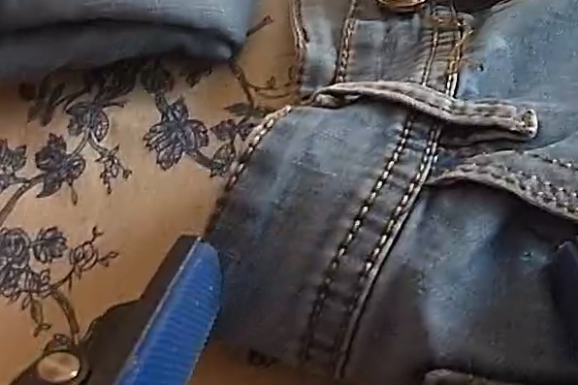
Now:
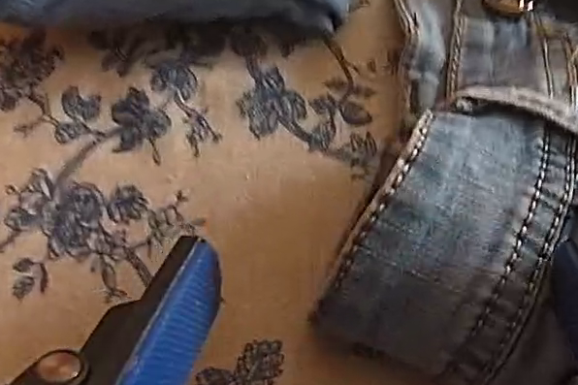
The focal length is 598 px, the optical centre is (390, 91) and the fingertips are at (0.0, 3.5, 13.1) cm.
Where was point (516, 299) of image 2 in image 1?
[351, 282]
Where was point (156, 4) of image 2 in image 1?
[60, 55]
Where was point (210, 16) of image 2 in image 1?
[112, 59]
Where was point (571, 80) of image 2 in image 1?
[452, 67]
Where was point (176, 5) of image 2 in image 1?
[79, 53]
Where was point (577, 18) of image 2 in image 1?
[479, 7]
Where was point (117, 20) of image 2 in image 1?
[29, 75]
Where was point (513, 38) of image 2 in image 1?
[404, 34]
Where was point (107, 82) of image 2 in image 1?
[32, 132]
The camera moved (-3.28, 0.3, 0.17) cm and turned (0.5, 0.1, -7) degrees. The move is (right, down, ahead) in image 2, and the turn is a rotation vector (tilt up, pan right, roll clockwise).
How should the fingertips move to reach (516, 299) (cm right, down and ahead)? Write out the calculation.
In image 1: (351, 282)
Lens distortion: large, but it mostly cancels out here
With the camera's turn undone = (351, 282) rotated by (-0.5, -0.1, 7) degrees = (326, 282)
Parallax in x = 326 - 516 = -190 px
Pixels from centre = 326 - 390 = -64 px
Depth = (focal length × move right - pixels from centre × move ahead) / parallax = (598 × (-3.28) - (-64) × 0.17) / (-190) = (-1961.44 - (-10.88)) / (-190) = -1950.56 / (-190) = 10.3 cm
Right of the camera ≈ 2.3 cm
Down from the camera ≈ 3.8 cm
From the fingertips = (right, down, depth) - fingertips = (2.3, 3.8, 10.3) - (0.0, 3.5, 13.1) = (2.3, 0.3, -2.8) cm
Between the fingers? maybe
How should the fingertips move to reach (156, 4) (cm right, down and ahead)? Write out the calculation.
In image 1: (60, 55)
Lens distortion: too large to triangulate
Depth by eye ≈ 16.2 cm
Right of the camera ≈ -6.8 cm
Down from the camera ≈ -2.5 cm
From the fingertips = (right, down, depth) - fingertips = (-6.8, -2.5, 16.2) - (0.0, 3.5, 13.1) = (-6.8, -6.0, 3.1) cm
Between the fingers? no
